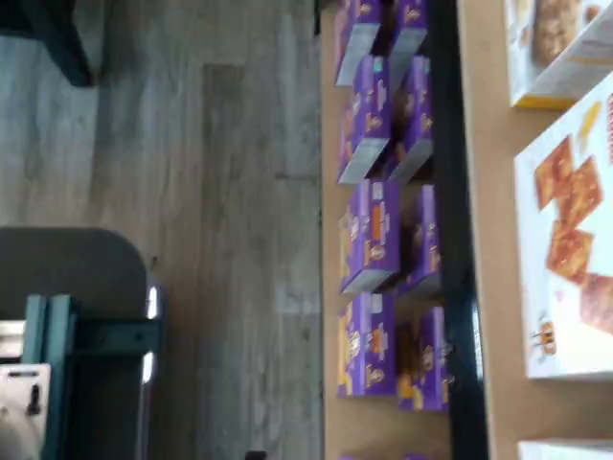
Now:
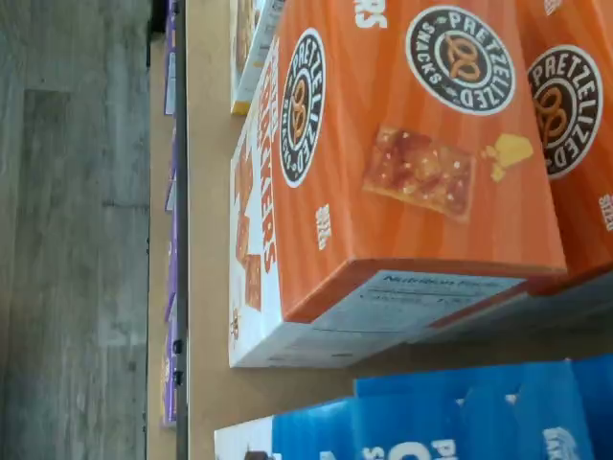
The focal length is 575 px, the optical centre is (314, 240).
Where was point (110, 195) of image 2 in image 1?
[282, 167]
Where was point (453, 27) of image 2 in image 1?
out of view
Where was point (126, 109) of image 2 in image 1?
[296, 82]
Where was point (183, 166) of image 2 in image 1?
[453, 162]
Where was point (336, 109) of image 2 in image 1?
out of view
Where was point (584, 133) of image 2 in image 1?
out of view
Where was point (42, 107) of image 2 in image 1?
[219, 82]
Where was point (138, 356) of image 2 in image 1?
[311, 325]
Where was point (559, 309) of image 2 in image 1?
out of view
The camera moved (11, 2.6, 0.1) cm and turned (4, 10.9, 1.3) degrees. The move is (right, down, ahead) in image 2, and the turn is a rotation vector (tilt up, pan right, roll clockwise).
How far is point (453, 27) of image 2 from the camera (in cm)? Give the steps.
In image 1: out of view, so can't triangulate
Estimated depth ≈ 19.2 cm
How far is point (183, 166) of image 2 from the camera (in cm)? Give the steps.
In image 1: (453, 162)
Lens distortion: small
With the camera's turn undone = (453, 162) rotated by (-4, -10.9, -1.3) degrees = (339, 202)
Disparity in x = 339 - 183 = 156 px
Pixels from centre = 339 - 314 = 25 px
Depth = (focal length × move right - pixels from centre × move ahead) / disparity = (575 × 11 - 25 × 0.1) / 156 = (6325 - 2.5) / 156 = 6322.5 / 156 = 40.5 cm
